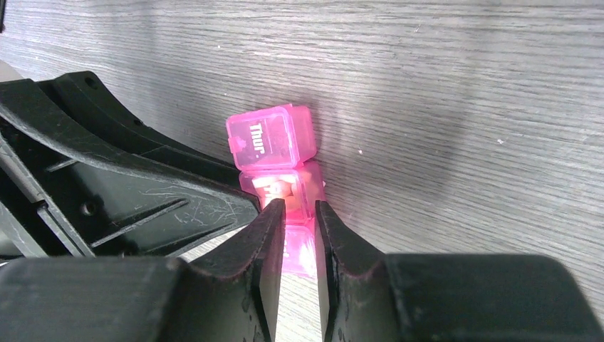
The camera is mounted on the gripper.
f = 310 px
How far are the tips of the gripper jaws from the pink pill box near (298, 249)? 2.2 centimeters.
